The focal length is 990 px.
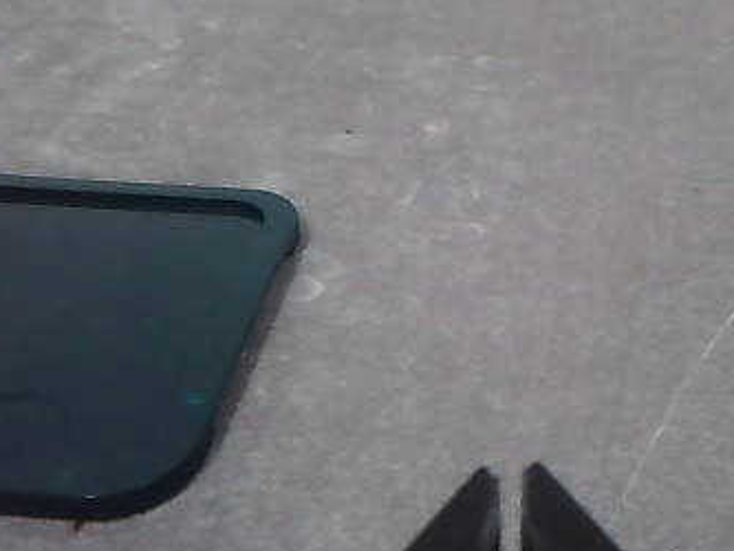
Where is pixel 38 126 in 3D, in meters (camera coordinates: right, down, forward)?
(-0.144, -0.067, 0.468)

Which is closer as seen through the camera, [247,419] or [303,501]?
[303,501]

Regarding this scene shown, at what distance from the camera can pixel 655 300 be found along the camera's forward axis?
0.35 m

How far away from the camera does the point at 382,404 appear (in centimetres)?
30.8

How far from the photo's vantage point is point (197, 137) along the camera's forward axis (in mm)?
458

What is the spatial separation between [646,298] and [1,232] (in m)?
0.24

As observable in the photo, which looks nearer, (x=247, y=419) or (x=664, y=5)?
(x=247, y=419)

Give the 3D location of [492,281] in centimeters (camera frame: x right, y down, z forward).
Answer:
(4.6, 0.2, 36.0)

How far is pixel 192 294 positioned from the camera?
1.156 ft

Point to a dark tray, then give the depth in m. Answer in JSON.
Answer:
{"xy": [1, 333], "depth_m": 0.337}

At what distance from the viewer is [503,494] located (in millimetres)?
275

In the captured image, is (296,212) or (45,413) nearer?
(45,413)

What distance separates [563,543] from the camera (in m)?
0.10

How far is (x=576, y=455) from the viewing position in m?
0.28

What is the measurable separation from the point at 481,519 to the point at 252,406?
0.21 m

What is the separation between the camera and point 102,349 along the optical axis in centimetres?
32.9

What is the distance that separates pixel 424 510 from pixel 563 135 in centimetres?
23.7

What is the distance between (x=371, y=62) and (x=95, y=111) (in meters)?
0.14
